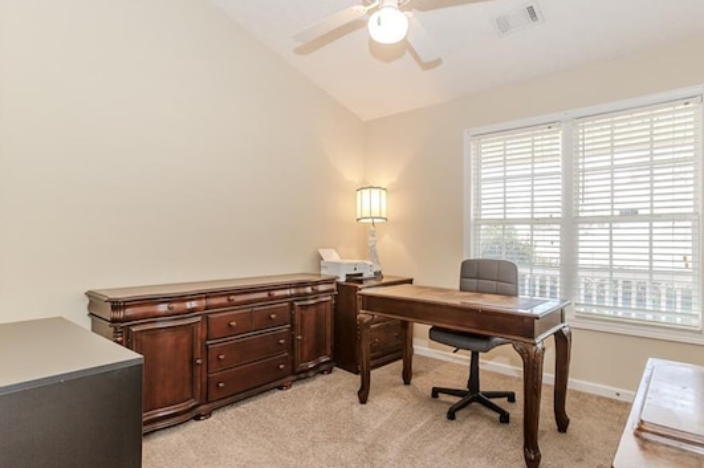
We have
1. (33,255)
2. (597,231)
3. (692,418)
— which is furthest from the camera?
(597,231)

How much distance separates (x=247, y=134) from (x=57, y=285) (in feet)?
6.01

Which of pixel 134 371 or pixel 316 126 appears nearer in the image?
pixel 134 371

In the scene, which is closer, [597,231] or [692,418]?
[692,418]

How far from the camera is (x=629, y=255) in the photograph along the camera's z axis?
9.59 feet

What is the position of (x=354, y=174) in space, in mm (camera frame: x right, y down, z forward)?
(40, -689, 4620)

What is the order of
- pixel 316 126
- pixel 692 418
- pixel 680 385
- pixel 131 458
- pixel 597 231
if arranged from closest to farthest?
pixel 692 418, pixel 680 385, pixel 131 458, pixel 597 231, pixel 316 126

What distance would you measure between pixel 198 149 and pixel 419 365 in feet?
9.18

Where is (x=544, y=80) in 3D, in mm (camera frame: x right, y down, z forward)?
(1657, -1322, 3350)

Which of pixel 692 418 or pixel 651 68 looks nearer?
pixel 692 418

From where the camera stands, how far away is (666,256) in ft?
9.06

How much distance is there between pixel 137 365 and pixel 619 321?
320cm

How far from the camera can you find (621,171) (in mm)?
2963

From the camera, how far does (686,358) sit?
2665 millimetres

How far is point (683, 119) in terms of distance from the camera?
270 centimetres

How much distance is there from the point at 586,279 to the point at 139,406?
3160mm

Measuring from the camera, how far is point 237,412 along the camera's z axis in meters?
2.89

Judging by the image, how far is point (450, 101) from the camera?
156 inches

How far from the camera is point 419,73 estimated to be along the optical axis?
3.70 m

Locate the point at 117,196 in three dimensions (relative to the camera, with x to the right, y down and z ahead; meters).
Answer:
(-1.64, -0.26, 2.90)

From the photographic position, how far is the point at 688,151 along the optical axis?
267 cm

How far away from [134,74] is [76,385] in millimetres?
2448

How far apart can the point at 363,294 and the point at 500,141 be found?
198 centimetres
